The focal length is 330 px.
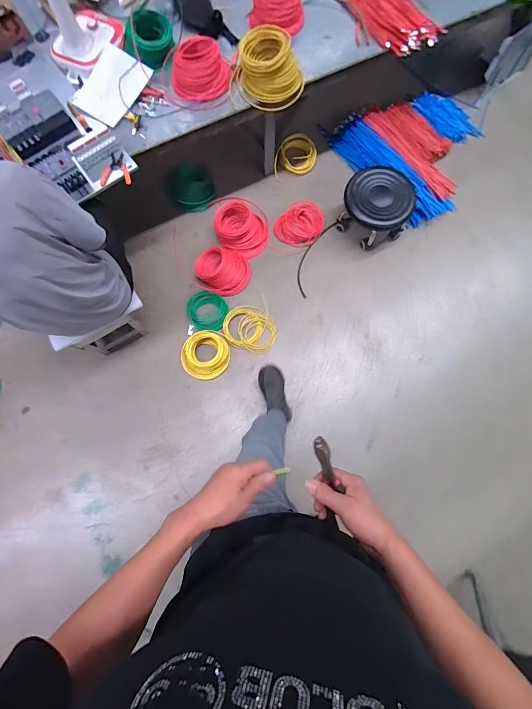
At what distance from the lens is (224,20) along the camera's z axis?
4.483ft

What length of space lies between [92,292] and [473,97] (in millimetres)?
2095

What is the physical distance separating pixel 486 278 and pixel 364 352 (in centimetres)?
71.5

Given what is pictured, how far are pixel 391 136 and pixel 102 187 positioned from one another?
134.1cm

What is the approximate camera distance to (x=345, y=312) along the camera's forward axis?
155.0 cm

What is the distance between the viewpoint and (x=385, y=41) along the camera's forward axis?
133.2 cm

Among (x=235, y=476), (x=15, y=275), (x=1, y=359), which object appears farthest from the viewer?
(x=1, y=359)

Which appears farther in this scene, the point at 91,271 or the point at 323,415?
the point at 323,415

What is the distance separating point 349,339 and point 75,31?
1.65 metres

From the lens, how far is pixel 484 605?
1.27 meters

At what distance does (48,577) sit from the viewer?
1.34m

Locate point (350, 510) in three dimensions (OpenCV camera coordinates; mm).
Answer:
(118, 217, 466)

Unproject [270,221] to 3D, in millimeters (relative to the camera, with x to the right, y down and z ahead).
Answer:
(25, -672, 1690)

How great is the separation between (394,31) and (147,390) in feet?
5.86

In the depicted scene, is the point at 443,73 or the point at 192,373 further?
the point at 443,73

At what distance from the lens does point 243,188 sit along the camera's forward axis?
5.421 ft

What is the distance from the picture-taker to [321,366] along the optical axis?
1503 millimetres

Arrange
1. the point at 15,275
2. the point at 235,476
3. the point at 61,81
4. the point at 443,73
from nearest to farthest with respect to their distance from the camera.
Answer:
1. the point at 235,476
2. the point at 15,275
3. the point at 61,81
4. the point at 443,73

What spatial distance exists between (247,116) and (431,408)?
146.6 cm

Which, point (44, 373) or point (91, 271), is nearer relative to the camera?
point (91, 271)

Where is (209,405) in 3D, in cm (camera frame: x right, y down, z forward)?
(-24.5, 22.4, 145.8)

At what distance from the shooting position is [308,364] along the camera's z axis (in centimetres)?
150.1

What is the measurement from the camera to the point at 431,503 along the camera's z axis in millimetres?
1437
